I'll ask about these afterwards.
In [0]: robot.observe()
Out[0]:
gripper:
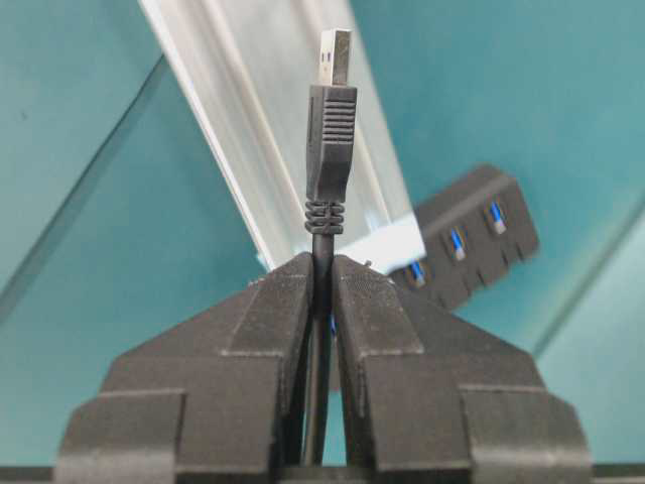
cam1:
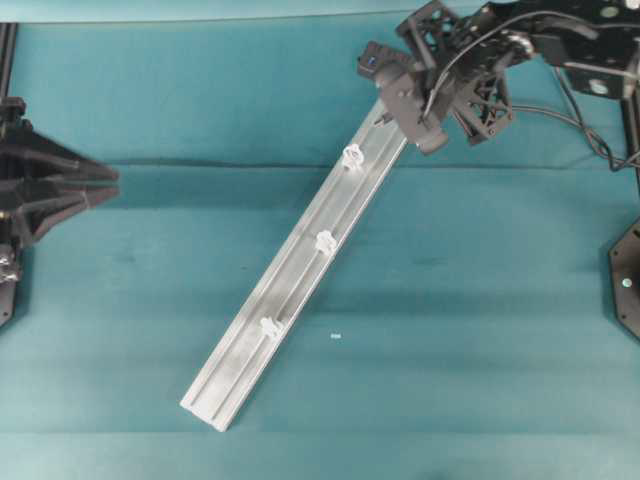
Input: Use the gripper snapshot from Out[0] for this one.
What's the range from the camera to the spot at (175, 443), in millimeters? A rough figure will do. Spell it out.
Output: sixty-eight millimetres
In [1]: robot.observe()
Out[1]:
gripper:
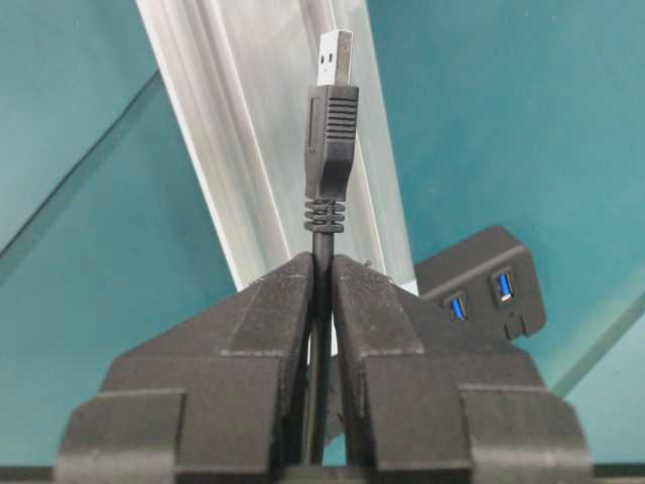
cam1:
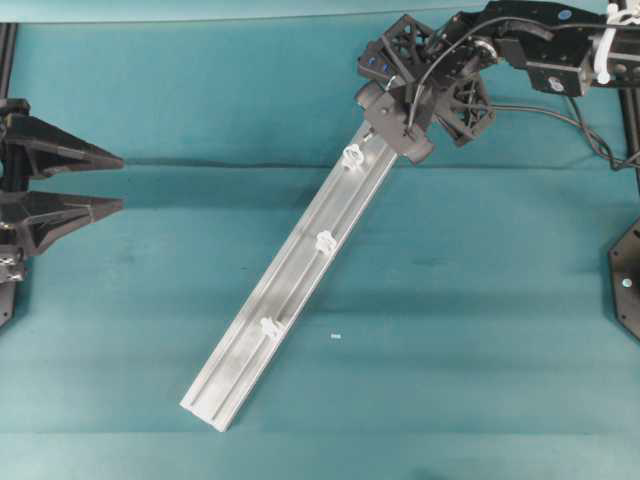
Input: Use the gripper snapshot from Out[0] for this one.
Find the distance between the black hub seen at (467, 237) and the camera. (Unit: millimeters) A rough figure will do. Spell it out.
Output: two hundred sixty-three millimetres
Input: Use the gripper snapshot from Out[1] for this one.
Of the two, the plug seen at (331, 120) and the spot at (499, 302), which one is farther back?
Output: the spot at (499, 302)
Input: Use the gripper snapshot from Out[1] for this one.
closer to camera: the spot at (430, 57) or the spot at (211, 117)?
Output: the spot at (211, 117)
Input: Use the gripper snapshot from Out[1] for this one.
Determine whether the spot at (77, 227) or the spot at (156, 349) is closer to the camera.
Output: the spot at (156, 349)
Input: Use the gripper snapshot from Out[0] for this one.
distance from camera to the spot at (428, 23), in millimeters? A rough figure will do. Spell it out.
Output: two hundred fifty-one millimetres
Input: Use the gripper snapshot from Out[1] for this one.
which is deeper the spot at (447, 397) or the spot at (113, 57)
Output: the spot at (113, 57)
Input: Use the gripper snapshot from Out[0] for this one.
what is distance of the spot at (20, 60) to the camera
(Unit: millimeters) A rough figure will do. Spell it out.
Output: two hundred fourteen millimetres
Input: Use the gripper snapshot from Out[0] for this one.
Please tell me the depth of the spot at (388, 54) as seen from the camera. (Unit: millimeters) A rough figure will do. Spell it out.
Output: two hundred forty-nine millimetres
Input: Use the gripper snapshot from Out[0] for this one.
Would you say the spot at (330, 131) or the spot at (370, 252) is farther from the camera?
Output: the spot at (370, 252)
